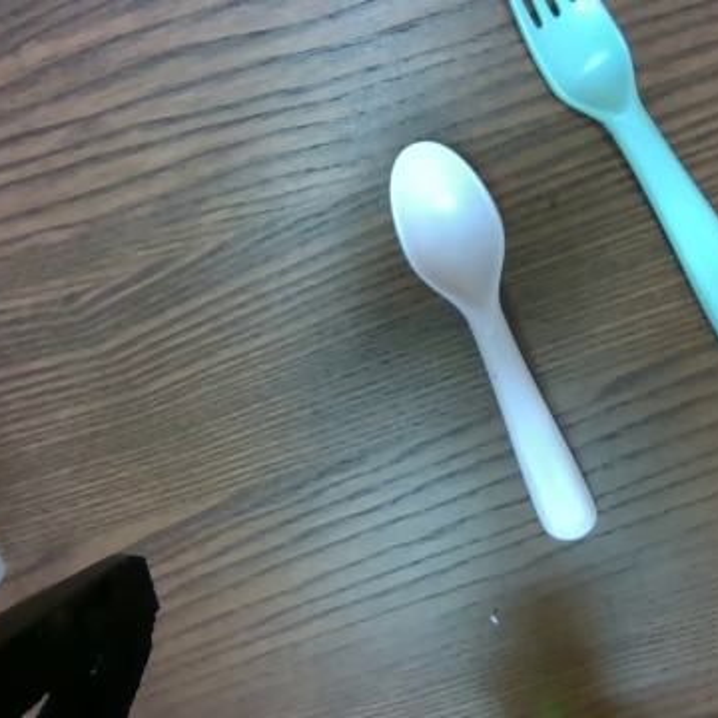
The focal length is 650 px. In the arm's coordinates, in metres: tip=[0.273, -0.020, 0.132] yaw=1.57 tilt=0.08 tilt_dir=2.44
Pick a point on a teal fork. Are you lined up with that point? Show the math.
Teal fork: pixel (573, 38)
Spot straight below the gripper: (431, 311)
Offset right in the image ≈ 0.042 m
Offset up in the image ≈ 0.086 m
Image right, in the arm's axes = (cos(yaw), sin(yaw)) = (cos(1.57), sin(1.57)) = (0.001, 1.000)
Image up, in the arm's axes = (-sin(yaw), cos(yaw)) = (-1.000, 0.001)
Move = offset right × image right + offset up × image up = 0.042 × (0.001, 1.000) + 0.086 × (-1.000, 0.001) = (-0.086, 0.042) m
Goal = tip + move = (0.273, -0.020) + (-0.086, 0.042) = (0.187, 0.022) m
Distance to move = √((-0.086)² + 0.042²) = 0.096 m
Lined up (within 0.02 m)? 0.096 ≥ 0.02, so no
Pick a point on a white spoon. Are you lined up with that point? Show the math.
White spoon: pixel (449, 228)
Spot straight below the gripper: (431, 311)
Offset right in the image ≈ 0.005 m
Offset up in the image ≈ 0.032 m
Image right, in the arm's axes = (cos(yaw), sin(yaw)) = (cos(1.57), sin(1.57)) = (0.001, 1.000)
Image up, in the arm's axes = (-sin(yaw), cos(yaw)) = (-1.000, 0.001)
Move = offset right × image right + offset up × image up = 0.005 × (0.001, 1.000) + 0.032 × (-1.000, 0.001) = (-0.032, 0.005) m
Goal = tip + move = (0.273, -0.020) + (-0.032, 0.005) = (0.241, -0.015) m
Distance to move = √((-0.032)² + 0.005²) = 0.032 m
Lined up (within 0.02 m)? 0.032 ≥ 0.02, so no
